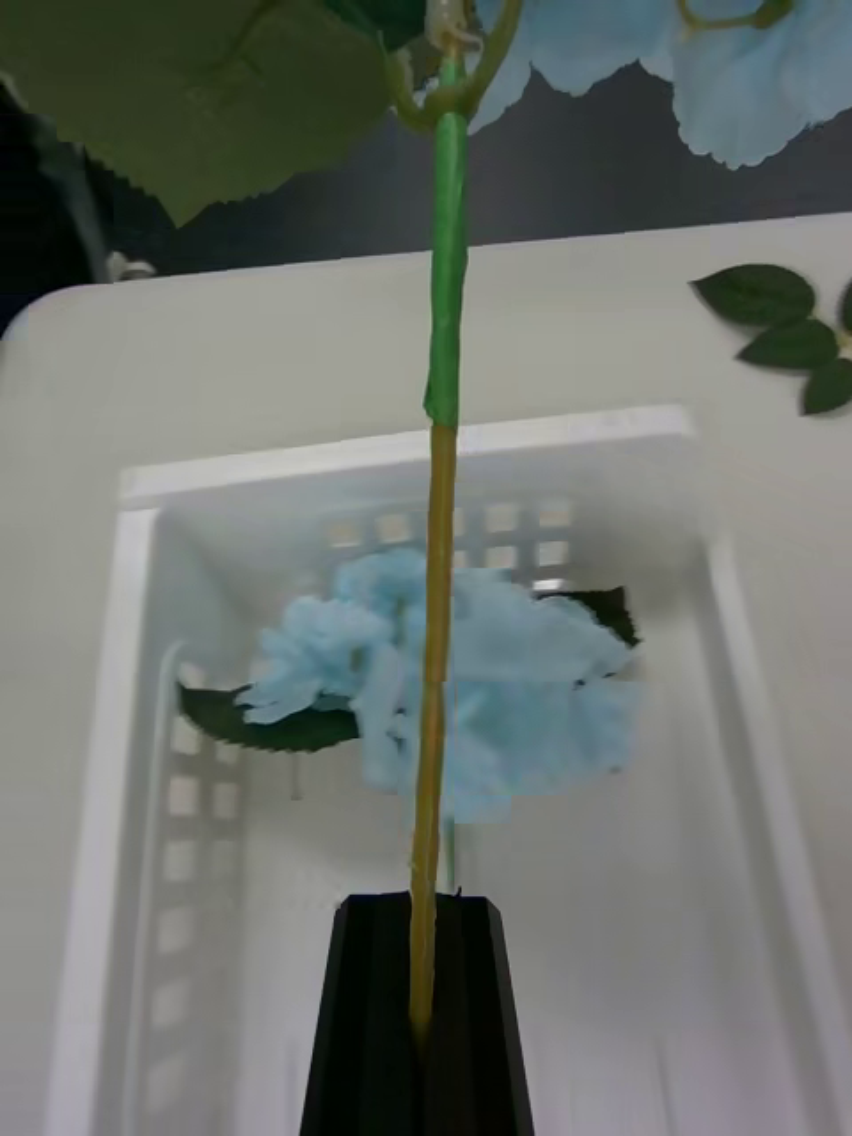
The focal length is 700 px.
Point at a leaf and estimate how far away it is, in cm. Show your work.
Position in the image: (744, 293)
Edges: (702, 295), (813, 295)
Span in pixels = 813 − 702 = 111 px
Real span ≈ 6.6 cm
Depth = focal length × real span / span in pixels = 700 × 6.6 / 111 = 41.6 cm
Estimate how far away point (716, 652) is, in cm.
33.6
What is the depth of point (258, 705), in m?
0.289
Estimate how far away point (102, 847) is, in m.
0.245
